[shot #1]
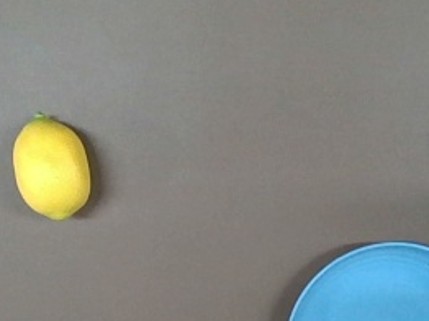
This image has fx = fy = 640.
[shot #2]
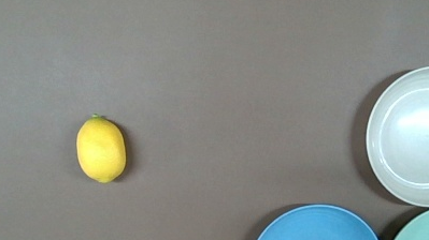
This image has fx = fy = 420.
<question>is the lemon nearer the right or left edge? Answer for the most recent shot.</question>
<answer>left</answer>
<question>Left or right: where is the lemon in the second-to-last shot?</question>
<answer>left</answer>
